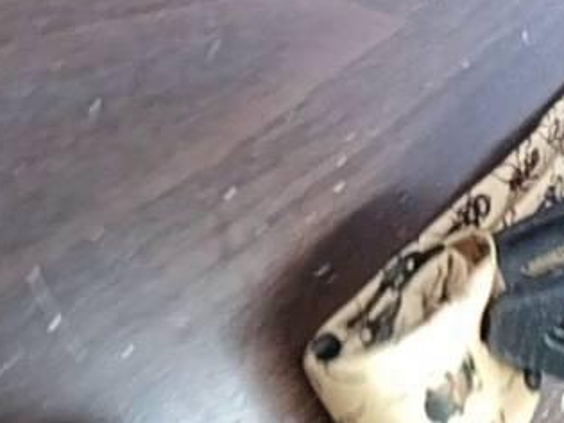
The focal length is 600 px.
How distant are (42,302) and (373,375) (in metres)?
0.063

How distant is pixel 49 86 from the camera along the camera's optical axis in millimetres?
104

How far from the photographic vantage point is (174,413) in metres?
0.111

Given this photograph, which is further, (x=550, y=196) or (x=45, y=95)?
(x=550, y=196)

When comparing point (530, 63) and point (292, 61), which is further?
point (530, 63)

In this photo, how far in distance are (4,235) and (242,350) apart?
0.179 ft

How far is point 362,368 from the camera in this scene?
113 mm

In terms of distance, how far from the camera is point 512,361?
5.40 inches

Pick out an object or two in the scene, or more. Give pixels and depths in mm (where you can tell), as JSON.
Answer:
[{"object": "tan tie", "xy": [434, 407]}, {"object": "counter", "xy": [65, 22], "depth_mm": 107}]

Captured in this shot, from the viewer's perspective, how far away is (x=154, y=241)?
0.374ft

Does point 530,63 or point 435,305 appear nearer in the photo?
point 435,305

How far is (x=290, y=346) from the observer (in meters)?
0.132

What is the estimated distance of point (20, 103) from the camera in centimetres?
10.0

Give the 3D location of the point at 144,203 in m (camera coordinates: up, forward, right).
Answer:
(0.002, 0.114, -0.026)

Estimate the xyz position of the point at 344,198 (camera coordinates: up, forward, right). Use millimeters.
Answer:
(3, 149, 16)

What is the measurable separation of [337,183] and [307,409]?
0.055 metres

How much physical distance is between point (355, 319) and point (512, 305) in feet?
0.124

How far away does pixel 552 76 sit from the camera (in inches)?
9.87
